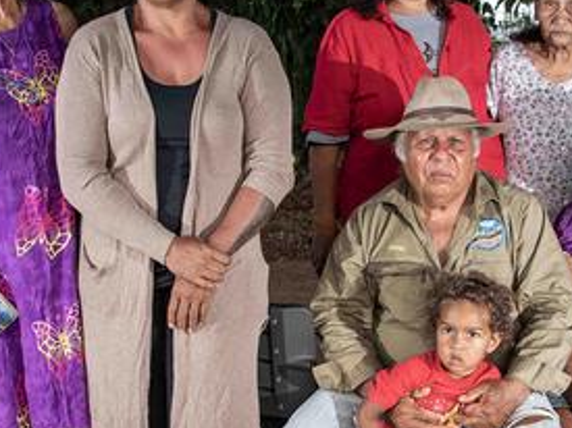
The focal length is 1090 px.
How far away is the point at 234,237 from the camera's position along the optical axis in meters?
2.97

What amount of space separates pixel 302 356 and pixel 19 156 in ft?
4.23

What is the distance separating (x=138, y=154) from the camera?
293 centimetres

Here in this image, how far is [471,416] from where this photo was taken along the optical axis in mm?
2900

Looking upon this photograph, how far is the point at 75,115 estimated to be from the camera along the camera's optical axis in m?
2.92

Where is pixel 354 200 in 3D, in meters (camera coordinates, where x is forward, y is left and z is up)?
(3.56, -0.23, 0.04)

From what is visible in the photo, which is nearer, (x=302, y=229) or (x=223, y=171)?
(x=223, y=171)

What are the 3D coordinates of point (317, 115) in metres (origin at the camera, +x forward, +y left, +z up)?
(3.48, -0.10, 0.32)

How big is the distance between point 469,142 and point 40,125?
121 cm

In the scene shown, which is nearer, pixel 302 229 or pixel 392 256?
pixel 392 256

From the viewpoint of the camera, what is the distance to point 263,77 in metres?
3.05

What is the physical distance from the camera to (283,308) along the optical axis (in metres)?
3.81

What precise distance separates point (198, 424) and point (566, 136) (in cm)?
152

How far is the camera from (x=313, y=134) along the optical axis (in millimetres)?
3502

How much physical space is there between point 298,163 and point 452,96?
4.91m

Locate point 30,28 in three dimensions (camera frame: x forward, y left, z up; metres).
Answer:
(3.11, 0.73, 0.53)

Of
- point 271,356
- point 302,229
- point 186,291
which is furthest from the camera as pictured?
point 302,229

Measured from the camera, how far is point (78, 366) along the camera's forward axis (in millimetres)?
3151

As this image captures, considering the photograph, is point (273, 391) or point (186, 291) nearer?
point (186, 291)

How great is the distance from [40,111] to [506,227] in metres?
1.36

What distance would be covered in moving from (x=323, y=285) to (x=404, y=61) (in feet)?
2.62

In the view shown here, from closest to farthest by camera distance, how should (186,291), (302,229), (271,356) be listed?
1. (186,291)
2. (271,356)
3. (302,229)

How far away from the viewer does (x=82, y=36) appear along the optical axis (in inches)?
117
